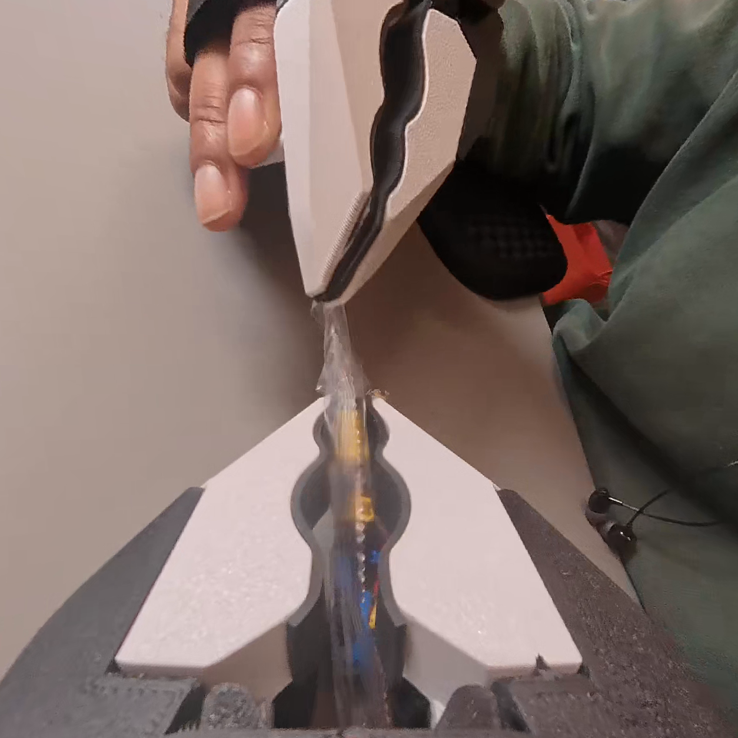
the spot at (x=602, y=67) z distance from camera: 0.359 meters
the spot at (x=278, y=290) to the spot at (x=568, y=611) depth separation: 0.147 meters
camera range to the spot at (x=588, y=607): 0.068 meters
the spot at (x=588, y=607) ↔ the spot at (x=602, y=67) distance: 0.389 meters
nearer item, the spot at (x=696, y=510) vs the spot at (x=449, y=544): the spot at (x=449, y=544)
straight-line distance the spot at (x=696, y=510) to the spot at (x=449, y=544): 0.269 meters
the spot at (x=622, y=388) distance to camera: 0.323 meters
